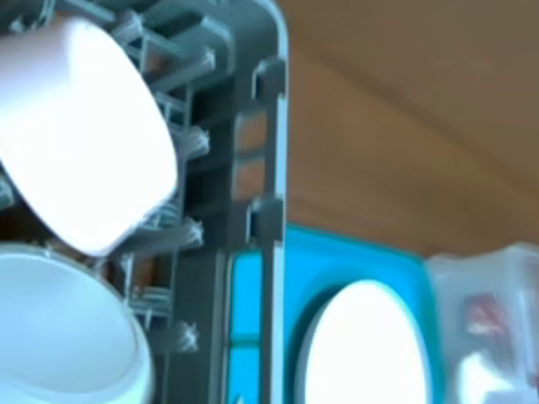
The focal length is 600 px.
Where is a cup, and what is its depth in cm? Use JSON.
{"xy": [73, 125], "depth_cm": 25.1}
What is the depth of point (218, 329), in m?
0.355
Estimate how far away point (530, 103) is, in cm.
69.8
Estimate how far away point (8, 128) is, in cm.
24.1
